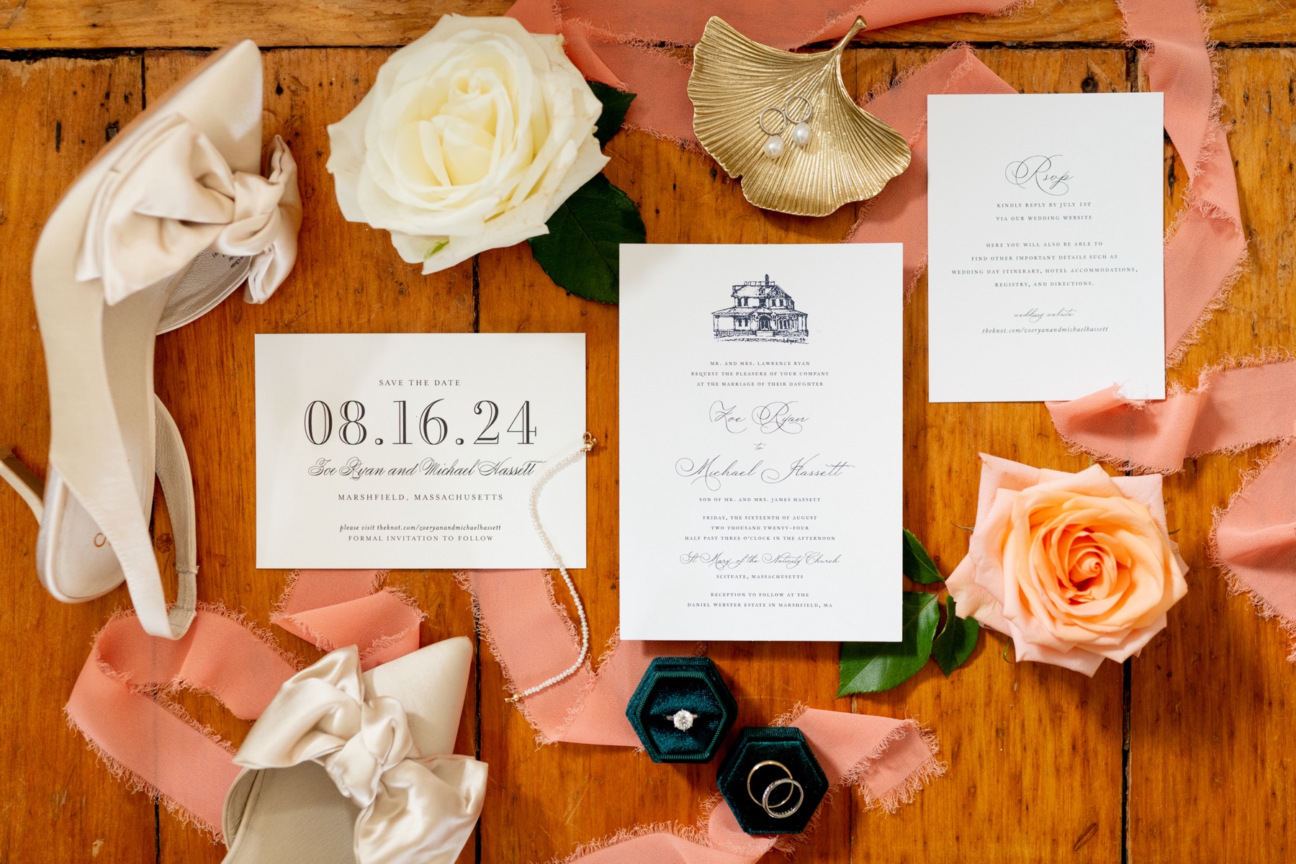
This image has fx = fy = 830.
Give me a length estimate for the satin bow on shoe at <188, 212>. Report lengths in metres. Somewhere around 0.086 metres.
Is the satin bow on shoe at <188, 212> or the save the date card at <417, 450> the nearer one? Should be the satin bow on shoe.
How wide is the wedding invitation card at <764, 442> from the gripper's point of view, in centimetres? 12.9 centimetres wide.
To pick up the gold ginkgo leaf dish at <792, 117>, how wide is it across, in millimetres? Close to 103 millimetres.
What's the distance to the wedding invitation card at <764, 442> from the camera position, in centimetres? Its depth is about 38.5 centimetres.
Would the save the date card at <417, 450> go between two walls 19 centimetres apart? Yes.
